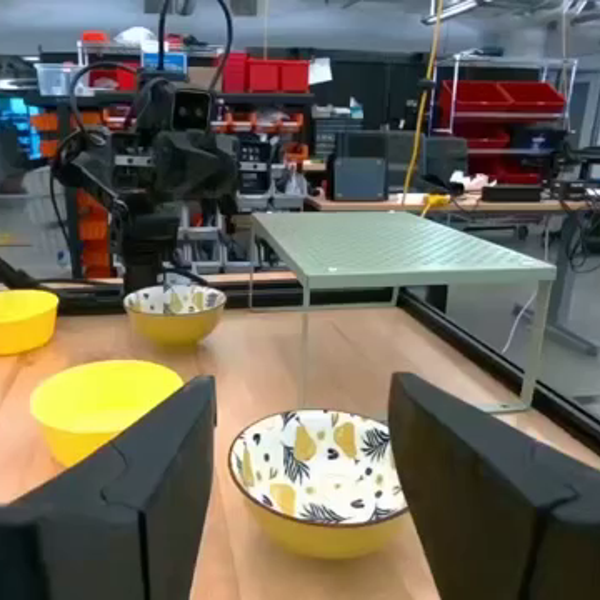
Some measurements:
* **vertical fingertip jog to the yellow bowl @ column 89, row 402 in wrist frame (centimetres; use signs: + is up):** -19
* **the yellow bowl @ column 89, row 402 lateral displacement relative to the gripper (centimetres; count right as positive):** -15
